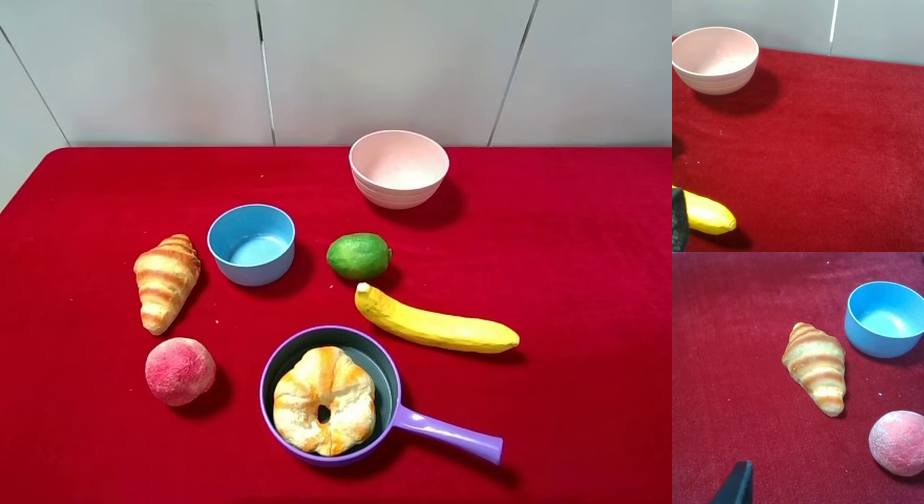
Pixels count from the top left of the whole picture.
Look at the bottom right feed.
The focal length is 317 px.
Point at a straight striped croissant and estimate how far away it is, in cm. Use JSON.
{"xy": [816, 365], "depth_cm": 38.4}
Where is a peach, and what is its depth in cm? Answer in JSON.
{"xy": [901, 442], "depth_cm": 30.8}
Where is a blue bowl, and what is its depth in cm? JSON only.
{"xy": [887, 318], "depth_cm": 48.9}
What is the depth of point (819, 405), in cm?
38.3
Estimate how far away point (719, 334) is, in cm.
47.2
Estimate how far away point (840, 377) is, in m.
0.384
